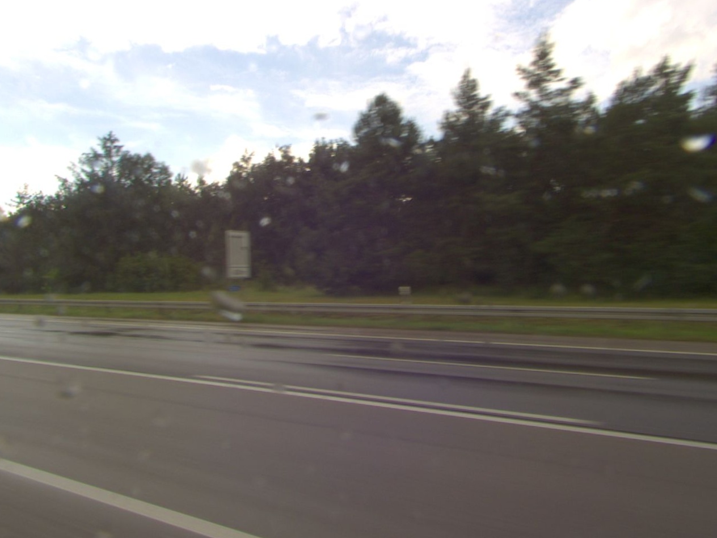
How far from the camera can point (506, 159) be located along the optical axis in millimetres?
29730

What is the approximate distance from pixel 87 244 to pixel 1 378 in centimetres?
4108

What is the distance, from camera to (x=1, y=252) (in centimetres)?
6327

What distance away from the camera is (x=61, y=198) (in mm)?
47210

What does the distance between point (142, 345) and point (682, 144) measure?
90.2 feet

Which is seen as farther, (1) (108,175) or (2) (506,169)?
(1) (108,175)

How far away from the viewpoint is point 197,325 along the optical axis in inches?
783

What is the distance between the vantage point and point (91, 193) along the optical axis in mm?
45518

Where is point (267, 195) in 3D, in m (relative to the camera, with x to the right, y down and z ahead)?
(-8.81, -6.77, 53.34)

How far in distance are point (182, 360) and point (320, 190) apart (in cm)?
3516

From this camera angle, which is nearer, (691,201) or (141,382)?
(141,382)

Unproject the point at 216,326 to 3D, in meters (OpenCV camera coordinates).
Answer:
(-5.01, 1.94, 19.39)

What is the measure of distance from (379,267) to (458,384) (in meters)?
21.6

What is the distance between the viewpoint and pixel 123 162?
4629 centimetres

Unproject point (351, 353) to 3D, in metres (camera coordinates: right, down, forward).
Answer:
(-0.15, 1.71, 11.66)

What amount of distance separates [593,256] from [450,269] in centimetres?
1021

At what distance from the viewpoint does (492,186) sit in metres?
28.1

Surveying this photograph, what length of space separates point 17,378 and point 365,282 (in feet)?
77.1

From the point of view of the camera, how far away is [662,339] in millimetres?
14547

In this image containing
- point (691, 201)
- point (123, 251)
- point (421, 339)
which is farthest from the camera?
point (123, 251)

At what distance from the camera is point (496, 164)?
1123 inches

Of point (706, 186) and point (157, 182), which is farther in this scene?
point (157, 182)

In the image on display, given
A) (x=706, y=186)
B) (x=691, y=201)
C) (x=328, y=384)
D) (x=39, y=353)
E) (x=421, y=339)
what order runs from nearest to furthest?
(x=328, y=384), (x=39, y=353), (x=421, y=339), (x=706, y=186), (x=691, y=201)
